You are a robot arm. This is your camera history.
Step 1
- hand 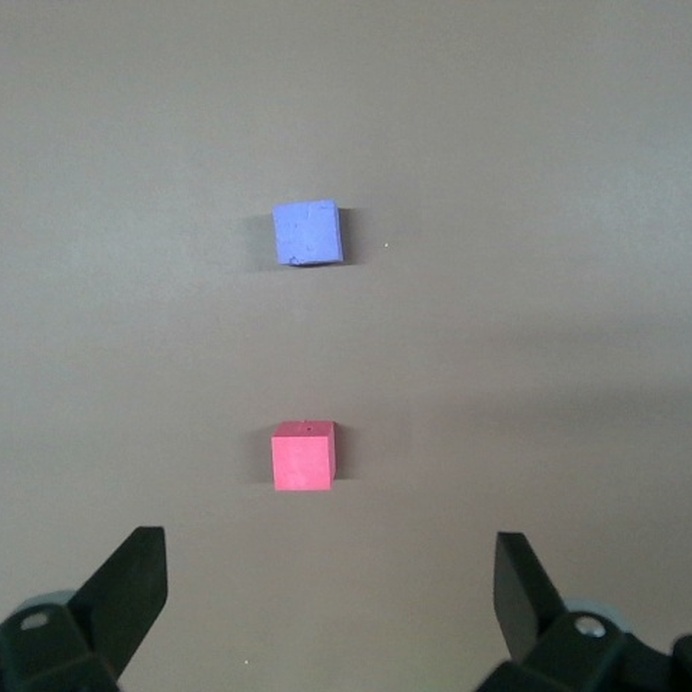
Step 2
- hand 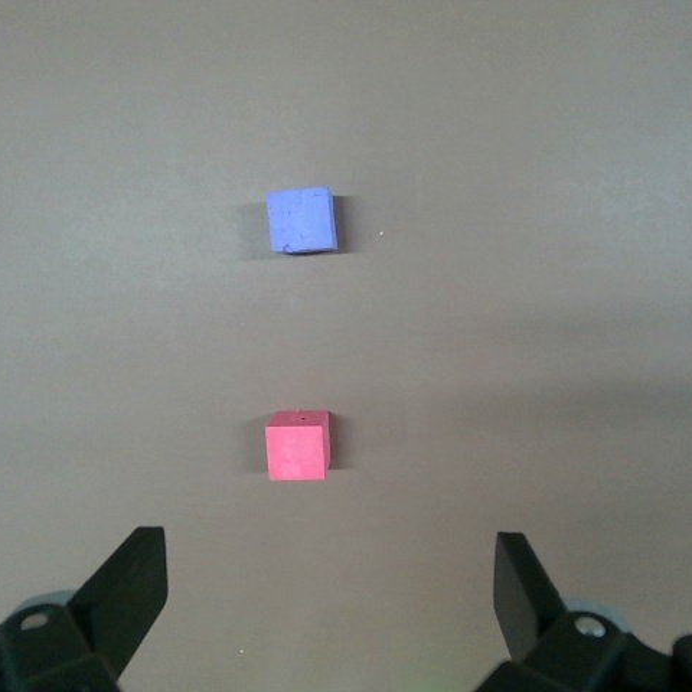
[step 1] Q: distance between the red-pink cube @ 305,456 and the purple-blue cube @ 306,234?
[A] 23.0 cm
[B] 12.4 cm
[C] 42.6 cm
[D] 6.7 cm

A

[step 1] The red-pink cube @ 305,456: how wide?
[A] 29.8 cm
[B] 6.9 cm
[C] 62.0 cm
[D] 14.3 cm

B

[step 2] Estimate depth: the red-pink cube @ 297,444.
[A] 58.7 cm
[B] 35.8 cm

A

